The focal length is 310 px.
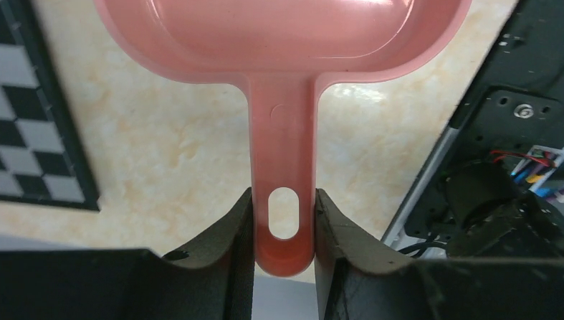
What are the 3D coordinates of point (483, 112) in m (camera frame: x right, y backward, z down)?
(0.187, -0.282, -0.044)

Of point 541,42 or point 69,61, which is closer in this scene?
point 541,42

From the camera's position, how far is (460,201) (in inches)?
11.45

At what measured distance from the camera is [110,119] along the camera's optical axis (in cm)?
32.1

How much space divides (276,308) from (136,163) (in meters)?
0.310

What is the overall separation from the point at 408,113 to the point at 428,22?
184 millimetres

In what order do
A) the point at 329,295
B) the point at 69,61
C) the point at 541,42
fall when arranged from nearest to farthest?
the point at 329,295, the point at 541,42, the point at 69,61

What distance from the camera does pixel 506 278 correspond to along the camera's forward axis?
0.032 m

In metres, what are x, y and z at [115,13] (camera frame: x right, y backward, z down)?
(-0.061, -0.112, -0.053)

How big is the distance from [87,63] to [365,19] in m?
0.265

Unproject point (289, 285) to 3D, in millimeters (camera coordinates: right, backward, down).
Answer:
(13, -515, 208)

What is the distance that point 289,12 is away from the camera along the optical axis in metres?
0.135

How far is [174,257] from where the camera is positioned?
72 mm

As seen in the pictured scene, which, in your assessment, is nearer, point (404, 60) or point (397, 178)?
point (404, 60)

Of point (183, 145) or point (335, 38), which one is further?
point (183, 145)

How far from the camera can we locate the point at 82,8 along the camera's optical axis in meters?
0.257

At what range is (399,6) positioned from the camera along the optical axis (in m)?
0.133

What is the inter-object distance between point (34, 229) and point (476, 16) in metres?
0.578

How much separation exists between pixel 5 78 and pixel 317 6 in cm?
29.9

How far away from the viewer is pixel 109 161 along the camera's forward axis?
35.4 centimetres

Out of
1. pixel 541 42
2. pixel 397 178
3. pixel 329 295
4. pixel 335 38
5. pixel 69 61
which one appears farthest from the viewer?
pixel 397 178

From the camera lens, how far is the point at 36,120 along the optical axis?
30.2cm

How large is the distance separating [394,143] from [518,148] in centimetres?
12.0
